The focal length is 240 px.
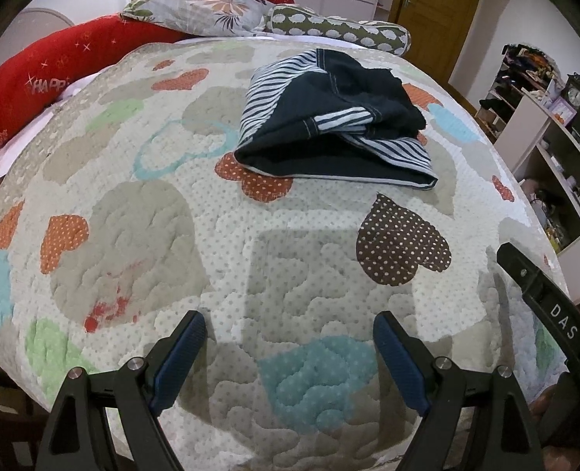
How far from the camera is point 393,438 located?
86 millimetres

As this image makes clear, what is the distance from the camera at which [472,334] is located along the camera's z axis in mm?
111

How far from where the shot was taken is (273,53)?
355mm

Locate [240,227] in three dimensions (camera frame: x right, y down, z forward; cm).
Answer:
(-3.0, -0.5, 14.4)

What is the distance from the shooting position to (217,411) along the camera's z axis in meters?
0.092

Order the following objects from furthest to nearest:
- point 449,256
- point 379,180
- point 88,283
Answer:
point 379,180
point 449,256
point 88,283

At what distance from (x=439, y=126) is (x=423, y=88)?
14.5 centimetres

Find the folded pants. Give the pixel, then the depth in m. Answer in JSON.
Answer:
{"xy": [331, 122], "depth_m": 0.141}

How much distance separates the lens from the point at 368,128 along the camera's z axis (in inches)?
6.14

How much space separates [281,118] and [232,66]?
0.264m

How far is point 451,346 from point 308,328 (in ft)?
0.293

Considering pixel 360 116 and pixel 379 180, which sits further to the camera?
pixel 379 180

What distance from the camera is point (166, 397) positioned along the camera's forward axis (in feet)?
0.198

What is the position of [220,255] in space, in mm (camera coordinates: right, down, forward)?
(-40, 11, 133)

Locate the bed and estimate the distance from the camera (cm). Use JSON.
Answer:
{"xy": [144, 235], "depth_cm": 13.5}

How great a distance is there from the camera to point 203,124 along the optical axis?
8.01 inches

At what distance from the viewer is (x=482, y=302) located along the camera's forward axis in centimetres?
12.4

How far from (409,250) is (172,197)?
165 mm

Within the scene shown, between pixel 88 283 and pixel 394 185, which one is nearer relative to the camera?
pixel 88 283
